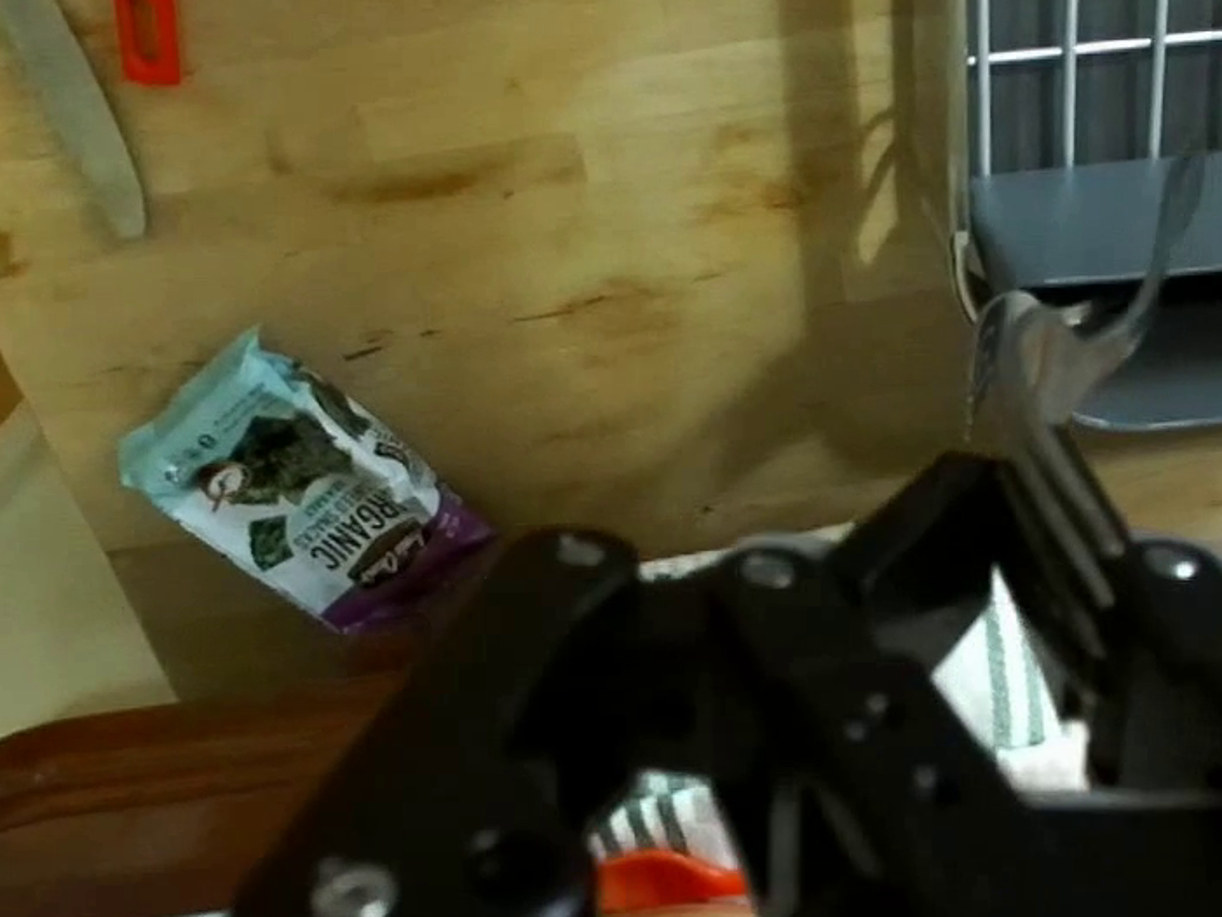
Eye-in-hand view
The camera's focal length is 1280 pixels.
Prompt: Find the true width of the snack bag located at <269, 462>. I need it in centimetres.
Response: 8.6 centimetres

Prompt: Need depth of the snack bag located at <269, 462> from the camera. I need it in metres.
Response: 0.526 metres

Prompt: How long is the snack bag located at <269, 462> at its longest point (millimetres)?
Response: 133 millimetres

